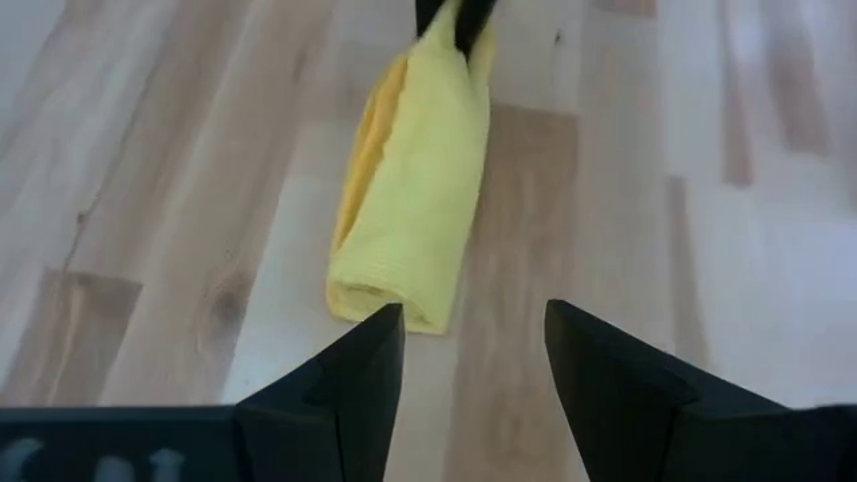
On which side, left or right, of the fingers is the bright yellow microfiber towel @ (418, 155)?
left

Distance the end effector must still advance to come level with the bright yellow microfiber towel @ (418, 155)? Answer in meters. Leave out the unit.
0.075

